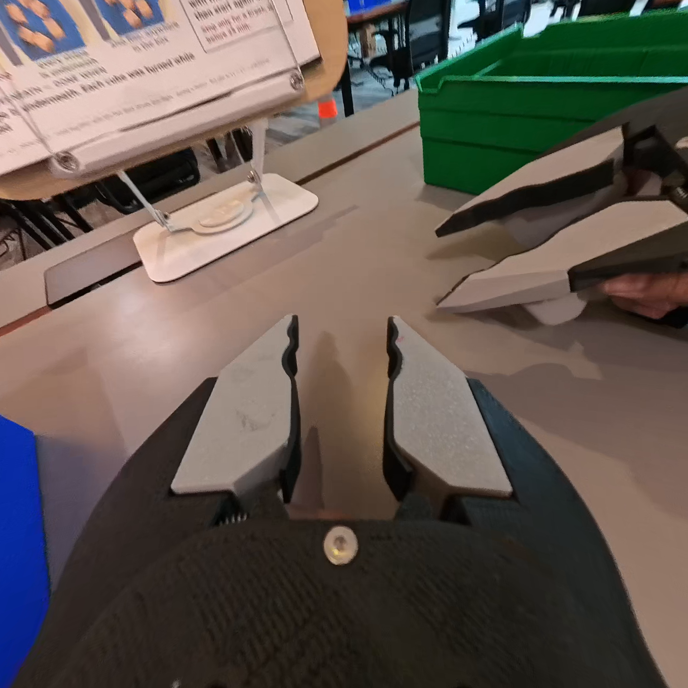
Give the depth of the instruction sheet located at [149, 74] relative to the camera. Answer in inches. 8.4
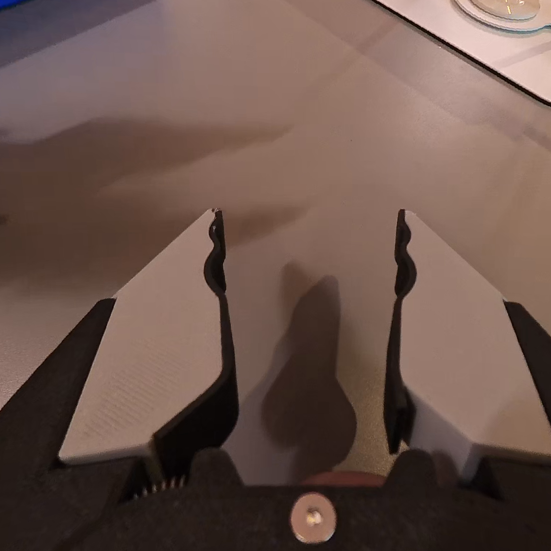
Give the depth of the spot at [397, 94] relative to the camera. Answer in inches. 10.0
